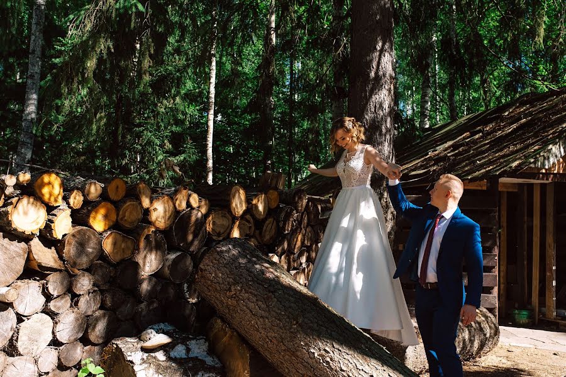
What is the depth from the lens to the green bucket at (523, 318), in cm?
867.2
